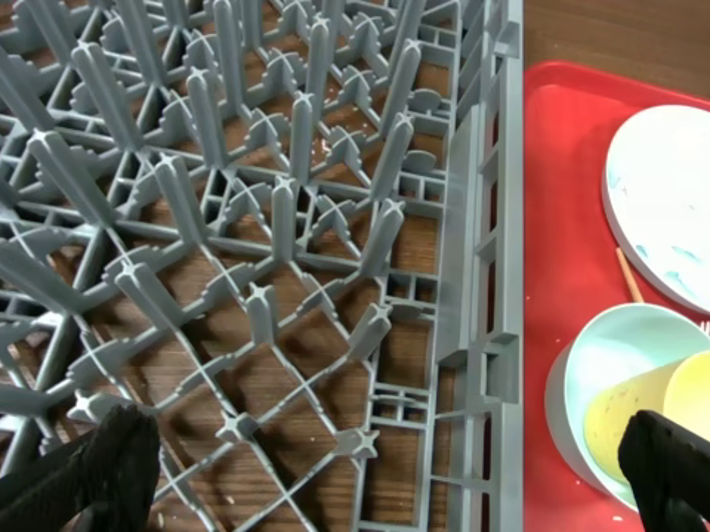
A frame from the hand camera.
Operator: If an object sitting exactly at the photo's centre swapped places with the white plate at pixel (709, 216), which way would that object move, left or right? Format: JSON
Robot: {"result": "right"}
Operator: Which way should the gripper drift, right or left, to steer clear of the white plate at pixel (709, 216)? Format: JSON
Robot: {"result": "left"}
